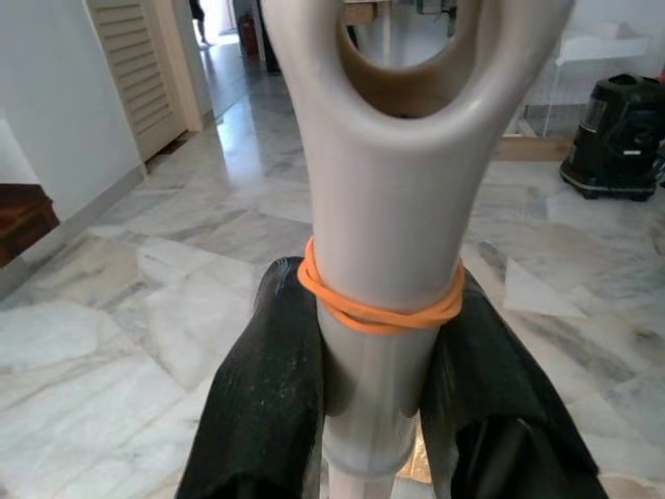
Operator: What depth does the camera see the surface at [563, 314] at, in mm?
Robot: about 1112 mm
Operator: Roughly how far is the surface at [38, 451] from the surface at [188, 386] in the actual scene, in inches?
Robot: about 12.4 in
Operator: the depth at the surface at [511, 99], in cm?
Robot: about 6.8 cm
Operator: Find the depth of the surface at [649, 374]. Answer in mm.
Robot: about 946 mm
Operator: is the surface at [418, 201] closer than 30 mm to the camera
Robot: no
